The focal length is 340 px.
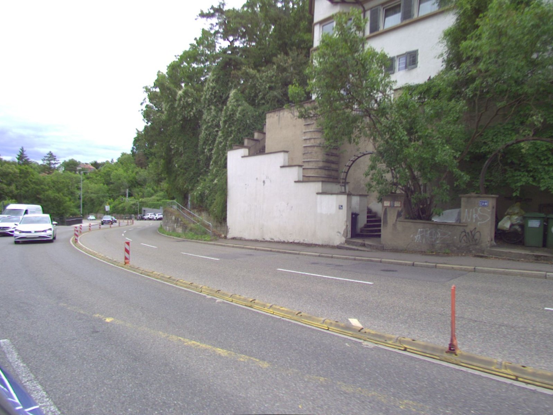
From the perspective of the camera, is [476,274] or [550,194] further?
[550,194]

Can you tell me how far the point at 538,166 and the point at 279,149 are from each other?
1230 cm

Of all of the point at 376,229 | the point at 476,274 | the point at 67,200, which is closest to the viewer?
the point at 476,274

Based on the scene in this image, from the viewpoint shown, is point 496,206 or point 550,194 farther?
point 550,194

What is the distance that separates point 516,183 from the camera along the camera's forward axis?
10226mm

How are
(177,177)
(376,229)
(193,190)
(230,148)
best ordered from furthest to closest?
(177,177)
(193,190)
(230,148)
(376,229)

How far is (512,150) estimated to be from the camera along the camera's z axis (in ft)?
35.0

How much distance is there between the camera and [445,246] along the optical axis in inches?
431

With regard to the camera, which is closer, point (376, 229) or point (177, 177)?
point (376, 229)

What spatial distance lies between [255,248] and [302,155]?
225 inches

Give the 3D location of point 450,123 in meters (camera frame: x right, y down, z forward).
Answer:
(5.22, -2.45, 10.34)

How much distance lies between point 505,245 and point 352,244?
4963mm

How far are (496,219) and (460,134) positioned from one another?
3.50m

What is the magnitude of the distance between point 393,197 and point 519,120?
5103mm

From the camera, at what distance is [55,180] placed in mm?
58827

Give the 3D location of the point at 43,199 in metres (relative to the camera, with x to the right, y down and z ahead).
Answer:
(-38.24, -1.36, 56.76)

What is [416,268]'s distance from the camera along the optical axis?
30.3 feet

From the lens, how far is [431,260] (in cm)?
996

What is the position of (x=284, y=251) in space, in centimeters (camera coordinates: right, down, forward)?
(31, 172, 1395)

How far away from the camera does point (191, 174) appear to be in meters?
28.9

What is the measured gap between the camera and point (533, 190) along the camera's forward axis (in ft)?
39.0

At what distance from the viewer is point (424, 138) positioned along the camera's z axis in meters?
10.5

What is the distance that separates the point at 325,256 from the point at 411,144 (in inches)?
183
